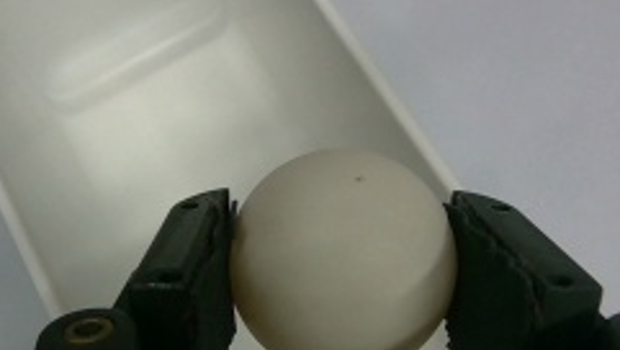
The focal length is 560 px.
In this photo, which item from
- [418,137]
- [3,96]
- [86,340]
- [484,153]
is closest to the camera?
[86,340]

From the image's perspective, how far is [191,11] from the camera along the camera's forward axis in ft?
0.82

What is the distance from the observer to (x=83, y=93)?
0.796 ft

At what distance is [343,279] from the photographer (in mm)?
83

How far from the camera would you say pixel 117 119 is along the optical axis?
23.9 cm

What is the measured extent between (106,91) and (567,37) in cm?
20.0

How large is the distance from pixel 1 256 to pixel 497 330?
0.21m

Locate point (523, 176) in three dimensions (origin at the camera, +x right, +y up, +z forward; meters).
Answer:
(0.085, -0.001, 0.227)

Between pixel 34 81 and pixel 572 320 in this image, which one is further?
pixel 34 81

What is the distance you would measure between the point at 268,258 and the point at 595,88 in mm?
203

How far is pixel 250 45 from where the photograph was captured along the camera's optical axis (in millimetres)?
246

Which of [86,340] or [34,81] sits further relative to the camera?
[34,81]

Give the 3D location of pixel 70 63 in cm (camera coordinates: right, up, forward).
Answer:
(-10.4, 4.8, 24.2)

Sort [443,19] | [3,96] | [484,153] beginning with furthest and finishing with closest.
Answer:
[443,19], [484,153], [3,96]

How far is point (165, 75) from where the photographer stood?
245 mm

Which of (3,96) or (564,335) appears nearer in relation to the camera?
(564,335)

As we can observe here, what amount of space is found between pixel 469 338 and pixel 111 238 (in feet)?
0.56

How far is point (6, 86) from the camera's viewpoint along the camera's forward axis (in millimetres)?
215

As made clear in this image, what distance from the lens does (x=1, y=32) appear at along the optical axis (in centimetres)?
21.0

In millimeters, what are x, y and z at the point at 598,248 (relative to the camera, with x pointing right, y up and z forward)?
(111, -28, 216)

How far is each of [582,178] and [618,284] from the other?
4.3 centimetres

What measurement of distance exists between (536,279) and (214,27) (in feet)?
0.68

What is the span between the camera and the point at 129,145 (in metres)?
0.23
